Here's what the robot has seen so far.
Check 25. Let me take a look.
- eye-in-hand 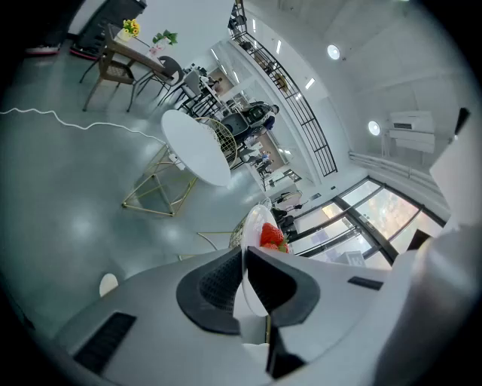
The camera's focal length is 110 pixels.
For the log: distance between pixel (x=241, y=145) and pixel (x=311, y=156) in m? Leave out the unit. 3.87
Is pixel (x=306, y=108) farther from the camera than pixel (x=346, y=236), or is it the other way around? pixel (x=306, y=108)
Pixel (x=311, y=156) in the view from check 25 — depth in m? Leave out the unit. 4.48
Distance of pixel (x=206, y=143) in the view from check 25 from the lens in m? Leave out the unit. 0.67
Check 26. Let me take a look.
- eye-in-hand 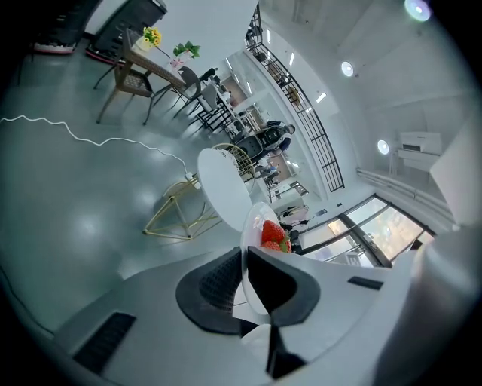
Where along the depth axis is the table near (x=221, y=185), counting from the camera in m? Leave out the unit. 0.54
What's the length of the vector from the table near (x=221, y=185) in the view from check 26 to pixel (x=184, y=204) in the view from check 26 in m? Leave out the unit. 0.76
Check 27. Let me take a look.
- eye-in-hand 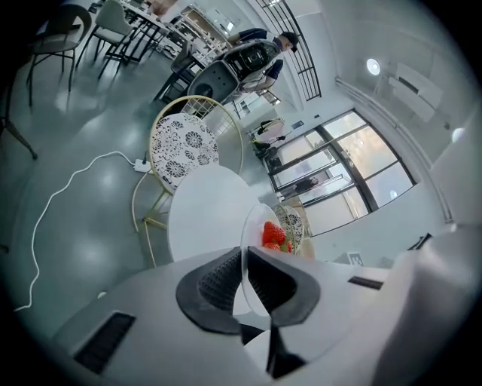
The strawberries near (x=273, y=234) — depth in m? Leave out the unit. 0.14
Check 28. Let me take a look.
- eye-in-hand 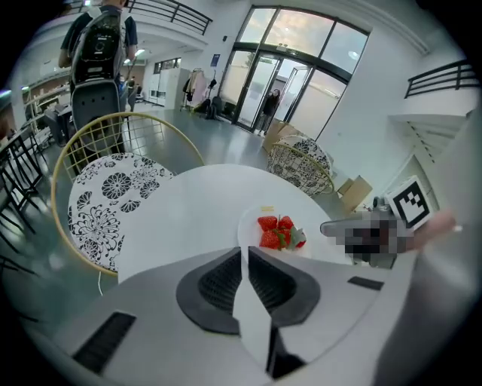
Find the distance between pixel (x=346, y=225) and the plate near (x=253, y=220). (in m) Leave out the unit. 0.17
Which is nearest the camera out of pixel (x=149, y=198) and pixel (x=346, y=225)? pixel (x=346, y=225)
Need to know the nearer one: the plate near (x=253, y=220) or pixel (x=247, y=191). plate near (x=253, y=220)
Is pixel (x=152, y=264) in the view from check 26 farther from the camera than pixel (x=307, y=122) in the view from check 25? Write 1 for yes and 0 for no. 0
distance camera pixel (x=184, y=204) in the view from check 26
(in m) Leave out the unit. 1.09
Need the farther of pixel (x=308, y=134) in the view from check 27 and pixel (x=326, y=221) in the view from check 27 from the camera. pixel (x=308, y=134) in the view from check 27
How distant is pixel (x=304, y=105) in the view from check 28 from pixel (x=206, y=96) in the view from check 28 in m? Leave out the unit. 2.94
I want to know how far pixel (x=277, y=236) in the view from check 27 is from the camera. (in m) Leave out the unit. 0.14
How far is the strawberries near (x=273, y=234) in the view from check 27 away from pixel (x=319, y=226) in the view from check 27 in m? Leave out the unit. 3.75
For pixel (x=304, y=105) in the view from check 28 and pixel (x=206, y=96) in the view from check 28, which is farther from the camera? pixel (x=206, y=96) in the view from check 28
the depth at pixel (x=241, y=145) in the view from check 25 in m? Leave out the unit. 2.17
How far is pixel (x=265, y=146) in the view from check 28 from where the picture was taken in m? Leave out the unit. 2.77
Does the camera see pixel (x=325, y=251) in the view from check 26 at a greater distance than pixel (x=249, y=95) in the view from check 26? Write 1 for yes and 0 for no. 0
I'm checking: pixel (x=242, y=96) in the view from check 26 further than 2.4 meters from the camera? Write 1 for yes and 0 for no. 1
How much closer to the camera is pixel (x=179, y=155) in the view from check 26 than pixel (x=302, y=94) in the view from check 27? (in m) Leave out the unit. 2.10
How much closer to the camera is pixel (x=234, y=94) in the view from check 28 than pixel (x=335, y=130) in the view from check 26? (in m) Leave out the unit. 0.78
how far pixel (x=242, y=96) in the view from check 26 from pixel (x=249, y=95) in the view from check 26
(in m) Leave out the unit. 0.40
